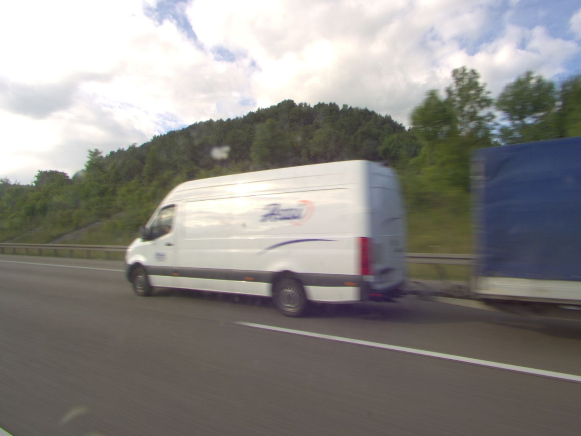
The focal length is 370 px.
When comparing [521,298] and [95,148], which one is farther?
[95,148]

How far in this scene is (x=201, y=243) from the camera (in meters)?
7.62

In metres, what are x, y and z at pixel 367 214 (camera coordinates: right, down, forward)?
(1.20, -0.05, 5.73)

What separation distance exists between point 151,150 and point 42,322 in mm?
42100

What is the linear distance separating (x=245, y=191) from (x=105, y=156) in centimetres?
5388

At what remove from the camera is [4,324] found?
6.32 metres

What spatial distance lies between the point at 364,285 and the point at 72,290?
26.0 ft

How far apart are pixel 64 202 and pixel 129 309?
150 feet

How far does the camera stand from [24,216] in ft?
147

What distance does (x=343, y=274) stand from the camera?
19.2ft

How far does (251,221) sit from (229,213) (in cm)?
60

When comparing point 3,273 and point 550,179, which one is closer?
point 550,179

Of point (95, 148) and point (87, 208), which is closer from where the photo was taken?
point (87, 208)

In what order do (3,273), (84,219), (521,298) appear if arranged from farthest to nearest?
1. (84,219)
2. (3,273)
3. (521,298)

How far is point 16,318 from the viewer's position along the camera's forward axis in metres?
6.71

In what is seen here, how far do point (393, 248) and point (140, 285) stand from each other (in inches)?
304

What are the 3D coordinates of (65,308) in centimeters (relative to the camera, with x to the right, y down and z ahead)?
(-446, 173, 765)

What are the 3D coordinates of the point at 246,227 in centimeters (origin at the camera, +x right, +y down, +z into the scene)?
(-83, 17, 713)

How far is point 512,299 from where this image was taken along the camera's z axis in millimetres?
5255

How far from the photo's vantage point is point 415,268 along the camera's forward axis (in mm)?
5303

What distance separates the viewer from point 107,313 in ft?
22.9

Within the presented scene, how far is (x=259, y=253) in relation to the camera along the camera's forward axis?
686 cm

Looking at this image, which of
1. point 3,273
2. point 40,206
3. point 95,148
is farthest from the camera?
point 95,148
